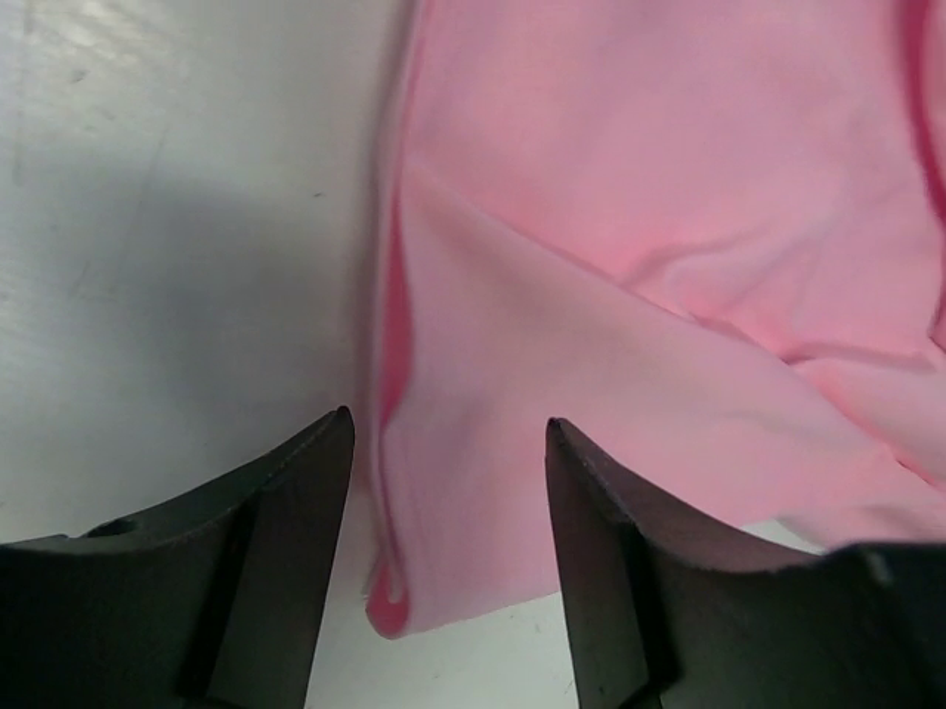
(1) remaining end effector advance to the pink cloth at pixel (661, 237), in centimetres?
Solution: 9.6 centimetres
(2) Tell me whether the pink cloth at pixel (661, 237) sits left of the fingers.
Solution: nope
